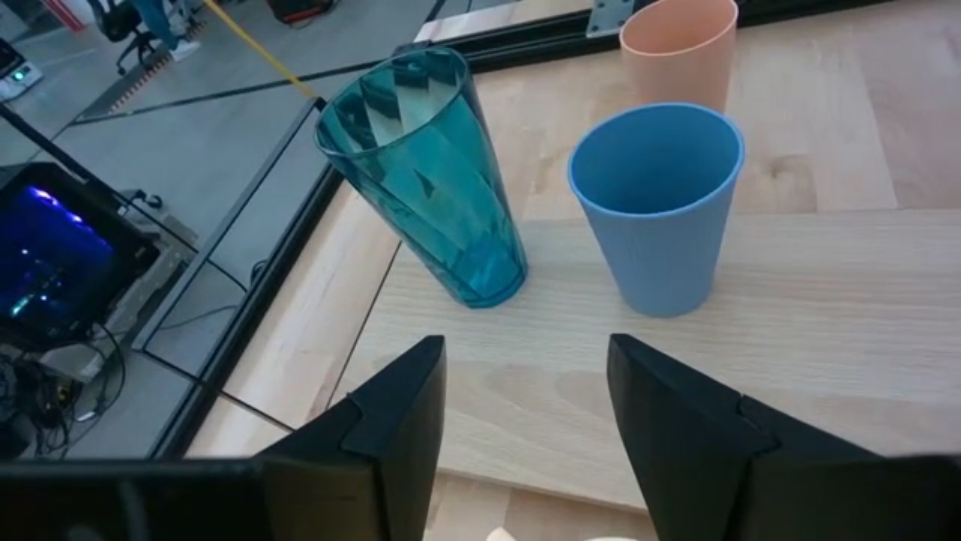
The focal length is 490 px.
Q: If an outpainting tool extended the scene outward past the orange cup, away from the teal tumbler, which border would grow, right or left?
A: right
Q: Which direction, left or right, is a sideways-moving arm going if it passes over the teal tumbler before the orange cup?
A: right
